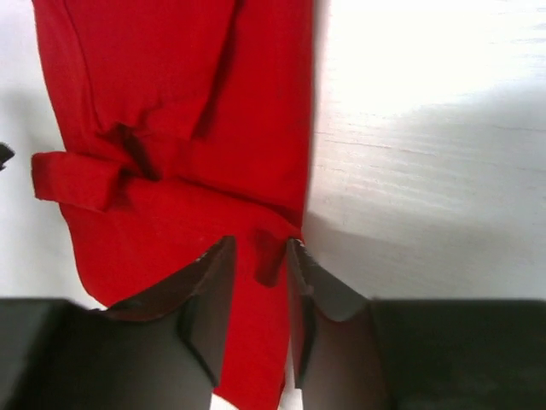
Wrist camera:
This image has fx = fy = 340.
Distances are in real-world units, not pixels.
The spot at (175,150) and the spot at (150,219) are 0.051 m apart.
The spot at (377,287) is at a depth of 0.171 m.
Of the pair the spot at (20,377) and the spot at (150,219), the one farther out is the spot at (150,219).
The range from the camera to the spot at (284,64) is 0.154 m.
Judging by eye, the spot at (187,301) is 0.076 m from the camera.
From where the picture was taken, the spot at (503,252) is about 0.134 m away.
